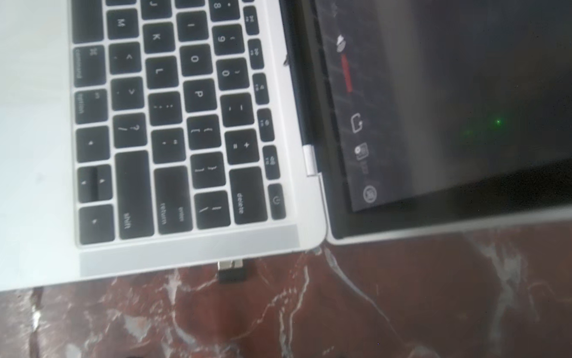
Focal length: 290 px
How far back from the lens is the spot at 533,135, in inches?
3.2
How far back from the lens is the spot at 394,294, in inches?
6.2
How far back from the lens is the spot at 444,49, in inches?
4.0
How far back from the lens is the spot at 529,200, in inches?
3.3
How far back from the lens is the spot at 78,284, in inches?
4.8
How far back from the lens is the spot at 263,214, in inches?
5.6
